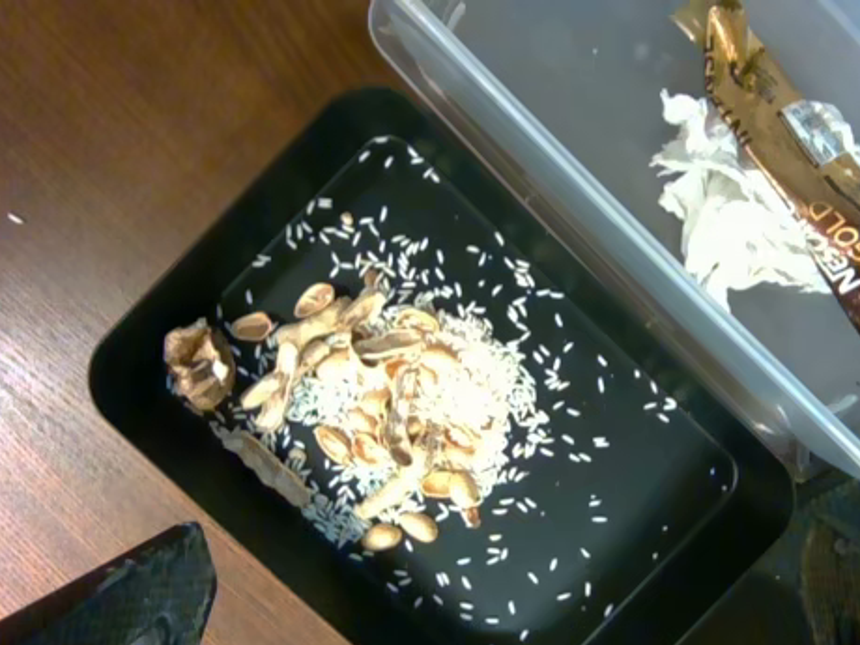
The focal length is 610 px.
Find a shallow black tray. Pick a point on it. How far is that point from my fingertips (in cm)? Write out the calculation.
Where the fingertips would meet: pixel (507, 553), depth ≈ 9.5 cm
Shallow black tray: pixel (687, 479), depth ≈ 30.2 cm
Ahead = object depth - fingertip depth = 30.2 - 9.5 = 20.7 cm
Right of the fingertips ≈ 8.8 cm
Down from the fingertips ≈ 3.7 cm
Straight-line distance = √(ahead² + right² + down²) = √(20.7² + 8.8² + 3.7²) = 22.8 cm
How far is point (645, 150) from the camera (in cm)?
29.9
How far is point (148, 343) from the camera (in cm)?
27.0
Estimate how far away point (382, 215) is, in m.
0.29
